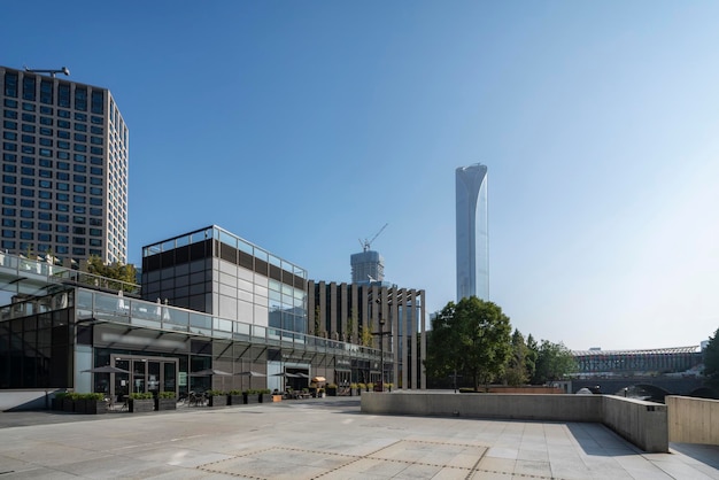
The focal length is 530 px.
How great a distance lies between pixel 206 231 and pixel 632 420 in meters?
33.7

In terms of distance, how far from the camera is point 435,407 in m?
24.4

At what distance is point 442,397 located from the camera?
2430 centimetres

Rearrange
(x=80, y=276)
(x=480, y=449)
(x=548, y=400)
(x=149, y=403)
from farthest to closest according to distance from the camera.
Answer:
(x=80, y=276)
(x=149, y=403)
(x=548, y=400)
(x=480, y=449)

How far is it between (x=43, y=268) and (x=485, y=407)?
29.2 meters

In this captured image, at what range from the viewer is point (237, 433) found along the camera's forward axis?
665 inches

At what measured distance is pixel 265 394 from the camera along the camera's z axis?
3697 cm

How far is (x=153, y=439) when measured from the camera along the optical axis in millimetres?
15383

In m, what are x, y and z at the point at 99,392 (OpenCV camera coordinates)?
(-13.66, 7.99, 28.05)

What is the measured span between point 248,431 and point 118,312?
1531cm

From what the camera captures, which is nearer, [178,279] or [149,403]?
[149,403]

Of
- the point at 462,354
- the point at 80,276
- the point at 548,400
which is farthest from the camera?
the point at 462,354

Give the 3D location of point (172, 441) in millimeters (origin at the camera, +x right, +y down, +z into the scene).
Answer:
(-5184, 5598, 14836)

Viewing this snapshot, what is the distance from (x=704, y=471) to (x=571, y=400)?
11.0 m

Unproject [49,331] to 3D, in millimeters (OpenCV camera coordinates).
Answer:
(-16533, 4877, 28531)

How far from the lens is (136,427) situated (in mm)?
18766

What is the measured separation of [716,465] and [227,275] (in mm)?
35975

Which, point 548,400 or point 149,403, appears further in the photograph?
point 149,403

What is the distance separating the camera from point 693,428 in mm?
16078

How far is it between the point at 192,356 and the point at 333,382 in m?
23.2

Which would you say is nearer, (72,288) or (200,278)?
(72,288)

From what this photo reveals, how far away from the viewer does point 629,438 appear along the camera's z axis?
1469 cm

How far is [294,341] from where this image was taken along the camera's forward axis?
47719 millimetres
